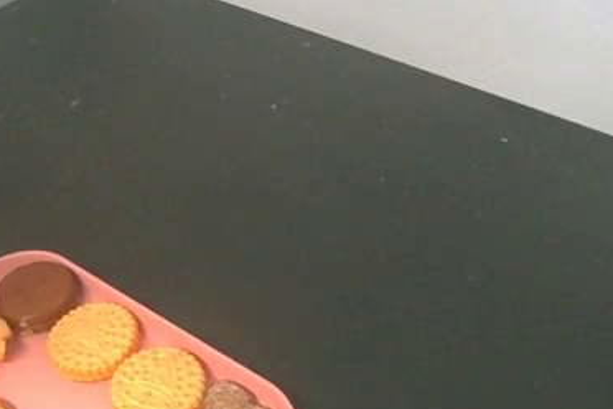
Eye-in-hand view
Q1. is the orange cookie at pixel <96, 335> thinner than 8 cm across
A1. yes

